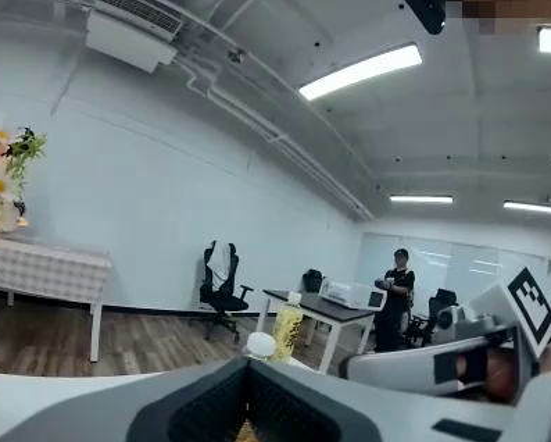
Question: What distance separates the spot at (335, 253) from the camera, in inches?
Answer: 198.1

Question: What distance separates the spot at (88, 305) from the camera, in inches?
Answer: 64.3

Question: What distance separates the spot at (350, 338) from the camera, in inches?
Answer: 121.7

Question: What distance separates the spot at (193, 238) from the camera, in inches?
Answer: 102.1

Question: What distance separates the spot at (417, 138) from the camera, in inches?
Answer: 139.0

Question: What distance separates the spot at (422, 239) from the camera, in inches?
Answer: 182.1

